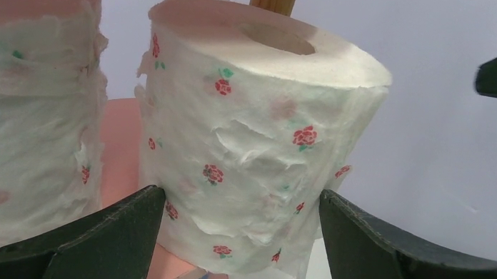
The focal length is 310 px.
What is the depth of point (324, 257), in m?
0.450
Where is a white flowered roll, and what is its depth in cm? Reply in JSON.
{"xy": [261, 98], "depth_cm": 10.2}
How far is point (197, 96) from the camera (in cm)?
10.9
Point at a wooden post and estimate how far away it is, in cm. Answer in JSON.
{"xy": [278, 1], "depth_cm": 20.1}
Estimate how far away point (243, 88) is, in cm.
10.1
